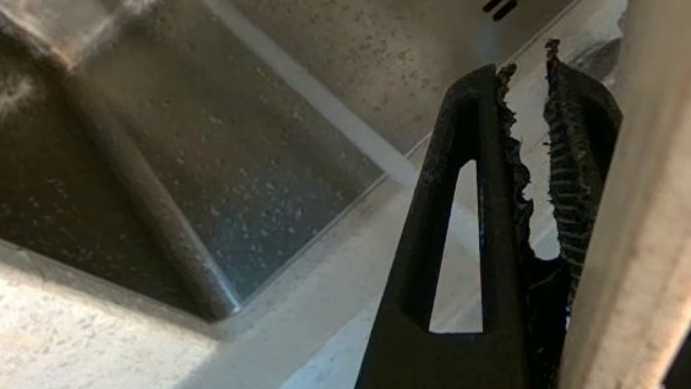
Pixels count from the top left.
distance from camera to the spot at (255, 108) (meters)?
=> ~0.469 m
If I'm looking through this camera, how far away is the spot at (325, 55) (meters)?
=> ~0.468 m
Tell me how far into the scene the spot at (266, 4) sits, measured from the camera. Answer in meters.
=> ~0.482 m
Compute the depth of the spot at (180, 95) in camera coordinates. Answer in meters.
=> ~0.479 m
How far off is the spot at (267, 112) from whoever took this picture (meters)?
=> ~0.467 m
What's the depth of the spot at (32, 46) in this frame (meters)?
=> ~0.474 m
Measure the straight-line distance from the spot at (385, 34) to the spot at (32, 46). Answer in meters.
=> ~0.204 m
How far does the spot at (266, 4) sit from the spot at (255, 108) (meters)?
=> ~0.067 m
